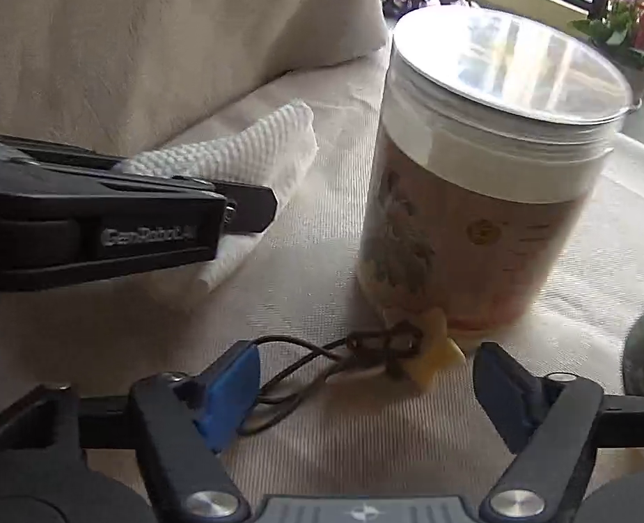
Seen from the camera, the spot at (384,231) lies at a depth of 17.0 cm.
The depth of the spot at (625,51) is 133.6 cm.
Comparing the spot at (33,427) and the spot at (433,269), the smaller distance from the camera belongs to the spot at (33,427).
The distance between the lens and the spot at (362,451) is 15.9 cm.
